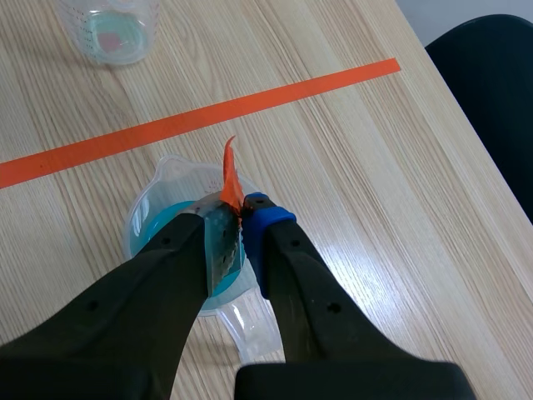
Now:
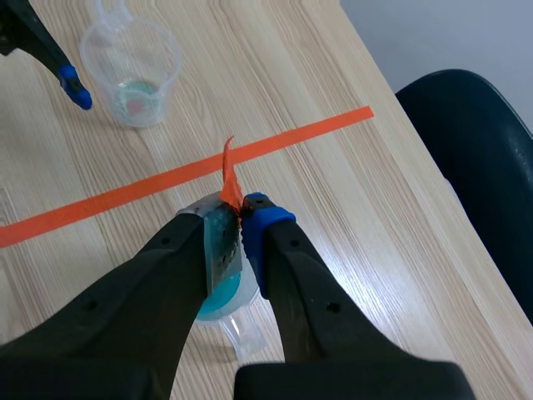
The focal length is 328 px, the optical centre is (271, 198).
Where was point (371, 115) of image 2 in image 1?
[398, 68]
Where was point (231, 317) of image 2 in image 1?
[233, 305]
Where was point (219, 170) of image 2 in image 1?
[217, 123]
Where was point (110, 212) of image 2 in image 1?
[74, 170]
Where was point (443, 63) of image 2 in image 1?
hidden
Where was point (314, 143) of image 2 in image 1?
[332, 97]
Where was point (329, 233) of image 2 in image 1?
[352, 204]
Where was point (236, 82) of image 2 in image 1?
[237, 20]
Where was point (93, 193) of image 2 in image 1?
[52, 146]
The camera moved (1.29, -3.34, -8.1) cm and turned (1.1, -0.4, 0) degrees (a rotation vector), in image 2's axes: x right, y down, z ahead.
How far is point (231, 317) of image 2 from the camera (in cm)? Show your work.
Match in image 1: (233, 305)
Lens distortion: small
Corrected for the turn = (233, 305) rotated by (-1.1, 0.4, 0) degrees = (235, 312)
Disparity in y = 312 − 317 = -5 px, too small to triangulate
Estimated depth ≈ 35.3 cm
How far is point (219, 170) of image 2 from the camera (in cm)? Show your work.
Match in image 1: (217, 123)
Lens distortion: small
Corrected for the turn = (217, 123) rotated by (-1.1, 0.4, 0) degrees = (220, 130)
Disparity in y = 130 − 170 = -40 px
Pixels from centre = 130 − 198 = -68 px
Depth = (focal length × move down − pixels from centre × move ahead) ÷ disparity = (328 × (-3.34) − (-68) × (-8.1)) ÷ (-40) = (-1095.52 − 550.8) ÷ (-40) = -1646.32 ÷ (-40) = 41.2 cm
